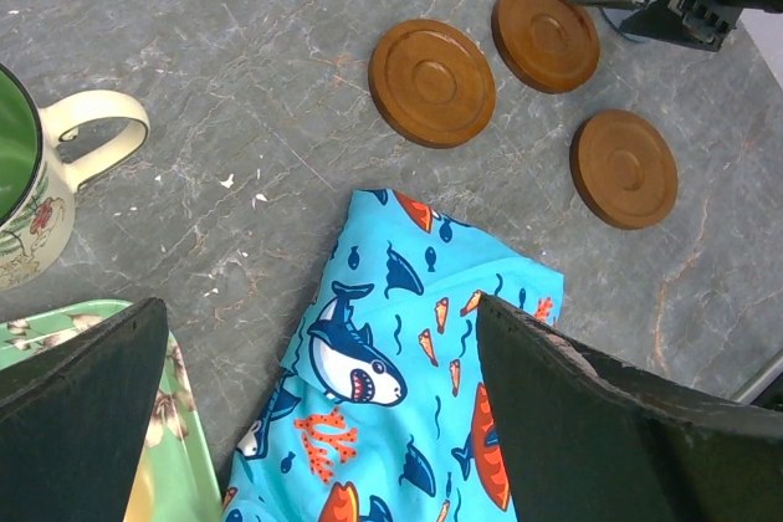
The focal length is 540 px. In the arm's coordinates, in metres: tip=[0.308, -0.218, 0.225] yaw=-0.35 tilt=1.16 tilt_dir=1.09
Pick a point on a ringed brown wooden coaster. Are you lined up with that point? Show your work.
Ringed brown wooden coaster: at (546, 34)
Going straight down, the gripper lands at: (228, 351)
Offset right in the image ≈ 0.272 m
Offset up in the image ≈ 0.284 m
Image right, in the arm's axes = (cos(yaw), sin(yaw)) = (cos(-0.35), sin(-0.35)) = (0.939, -0.343)
Image up, in the arm's axes = (-sin(yaw), cos(yaw)) = (0.343, 0.939)
Move = offset right × image right + offset up × image up = 0.272 × (0.939, -0.343) + 0.284 × (0.343, 0.939) = (0.353, 0.173) m
Target = tip + move = (0.308, -0.218) + (0.353, 0.173) = (0.661, -0.045) m
Distance to move = √(0.353² + 0.173²) = 0.393 m
Lined up (within 0.02 m)? 0.393 ≥ 0.02, so no
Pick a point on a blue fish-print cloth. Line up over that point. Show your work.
Blue fish-print cloth: at (358, 453)
Going straight down, the gripper lands at: (228, 351)
Offset right in the image ≈ 0.079 m
Offset up in the image ≈ -0.062 m
Image right, in the arm's axes = (cos(yaw), sin(yaw)) = (cos(-0.35), sin(-0.35)) = (0.939, -0.343)
Image up, in the arm's axes = (-sin(yaw), cos(yaw)) = (0.343, 0.939)
Move = offset right × image right + offset up × image up = 0.079 × (0.939, -0.343) + (-0.062) × (0.343, 0.939) = (0.053, -0.085) m
Target = tip + move = (0.308, -0.218) + (0.053, -0.085) = (0.361, -0.303) m
Distance to move = √(0.053² + (-0.085)²) = 0.100 m
Lined up before the move (within 0.02 m)? 0.100 ≥ 0.02, so no
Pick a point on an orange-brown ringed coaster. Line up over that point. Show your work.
Orange-brown ringed coaster: at (431, 83)
Going straight down, the gripper lands at: (228, 351)
Offset right in the image ≈ 0.153 m
Offset up in the image ≈ 0.213 m
Image right, in the arm's axes = (cos(yaw), sin(yaw)) = (cos(-0.35), sin(-0.35)) = (0.939, -0.343)
Image up, in the arm's axes = (-sin(yaw), cos(yaw)) = (0.343, 0.939)
Move = offset right × image right + offset up × image up = 0.153 × (0.939, -0.343) + 0.213 × (0.343, 0.939) = (0.217, 0.148) m
Target = tip + move = (0.308, -0.218) + (0.217, 0.148) = (0.525, -0.070) m
Distance to move = √(0.217² + 0.148²) = 0.263 m
Lined up before the move (within 0.02 m)? 0.263 ≥ 0.02, so no
